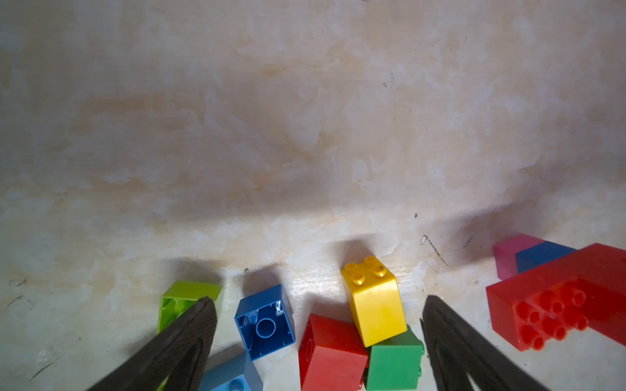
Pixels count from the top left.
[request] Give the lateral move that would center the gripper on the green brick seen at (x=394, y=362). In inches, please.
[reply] right 2.1in
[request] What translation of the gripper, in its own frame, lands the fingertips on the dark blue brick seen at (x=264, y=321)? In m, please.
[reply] left 0.034m, then down 0.055m, then forward 0.032m
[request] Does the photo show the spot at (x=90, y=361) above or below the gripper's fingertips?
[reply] below
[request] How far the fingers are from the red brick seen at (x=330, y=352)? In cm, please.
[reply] roughly 7.0cm
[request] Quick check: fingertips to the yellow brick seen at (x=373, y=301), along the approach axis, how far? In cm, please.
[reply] roughly 3.5cm
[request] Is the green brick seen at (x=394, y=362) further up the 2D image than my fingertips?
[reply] nope
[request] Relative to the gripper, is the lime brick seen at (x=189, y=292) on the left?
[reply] yep
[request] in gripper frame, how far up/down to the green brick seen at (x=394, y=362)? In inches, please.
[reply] down 3.2in
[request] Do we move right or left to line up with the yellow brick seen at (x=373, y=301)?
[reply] right
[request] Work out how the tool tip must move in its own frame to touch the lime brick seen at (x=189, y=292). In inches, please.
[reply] left 3.2in, then down 1.3in, then forward 1.4in
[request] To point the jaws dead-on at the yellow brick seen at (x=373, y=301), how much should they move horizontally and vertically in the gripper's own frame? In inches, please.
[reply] right 1.5in, then down 1.6in
